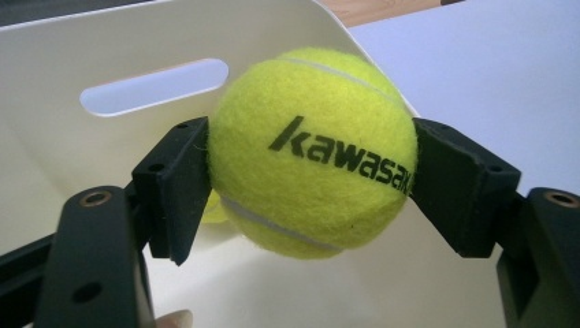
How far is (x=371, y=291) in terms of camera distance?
8.01 inches

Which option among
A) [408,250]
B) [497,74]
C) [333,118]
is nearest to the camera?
[333,118]

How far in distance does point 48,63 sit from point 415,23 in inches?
15.51

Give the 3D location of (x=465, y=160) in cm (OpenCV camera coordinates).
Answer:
(4.5, -0.1, 7.6)

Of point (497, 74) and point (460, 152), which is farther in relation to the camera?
point (497, 74)

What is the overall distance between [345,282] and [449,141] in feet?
0.520

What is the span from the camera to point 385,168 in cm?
6.8

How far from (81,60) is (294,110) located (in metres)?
0.138

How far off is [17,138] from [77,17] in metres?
0.076

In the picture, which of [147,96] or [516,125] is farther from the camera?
[516,125]

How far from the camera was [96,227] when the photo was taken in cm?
6.2

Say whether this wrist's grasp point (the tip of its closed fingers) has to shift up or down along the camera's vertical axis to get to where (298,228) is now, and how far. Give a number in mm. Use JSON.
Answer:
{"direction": "down", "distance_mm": 20}

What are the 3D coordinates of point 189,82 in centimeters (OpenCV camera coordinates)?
(-10.2, -8.3, 30.1)

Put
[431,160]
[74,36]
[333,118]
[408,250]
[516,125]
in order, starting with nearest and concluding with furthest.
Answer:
1. [333,118]
2. [431,160]
3. [74,36]
4. [408,250]
5. [516,125]

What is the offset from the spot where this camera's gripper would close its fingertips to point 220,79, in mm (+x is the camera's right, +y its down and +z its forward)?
(-76, -83, 200)

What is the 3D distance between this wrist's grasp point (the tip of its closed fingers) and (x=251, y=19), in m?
0.096

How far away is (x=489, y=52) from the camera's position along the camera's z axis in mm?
371

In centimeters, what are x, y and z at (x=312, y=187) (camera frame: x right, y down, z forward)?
(0.5, 0.5, 6.5)

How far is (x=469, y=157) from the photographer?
7.5 cm

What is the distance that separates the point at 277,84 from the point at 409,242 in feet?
0.427

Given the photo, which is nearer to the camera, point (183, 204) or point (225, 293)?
point (183, 204)

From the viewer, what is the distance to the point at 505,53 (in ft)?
1.226

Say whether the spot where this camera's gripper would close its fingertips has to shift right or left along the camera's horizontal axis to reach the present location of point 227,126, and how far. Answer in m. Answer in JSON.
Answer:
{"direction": "left", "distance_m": 0.020}

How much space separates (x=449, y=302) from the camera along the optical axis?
145 millimetres

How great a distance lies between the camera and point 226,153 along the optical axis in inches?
2.82

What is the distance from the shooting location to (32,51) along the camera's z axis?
0.133 metres

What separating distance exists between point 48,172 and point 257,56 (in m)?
0.147
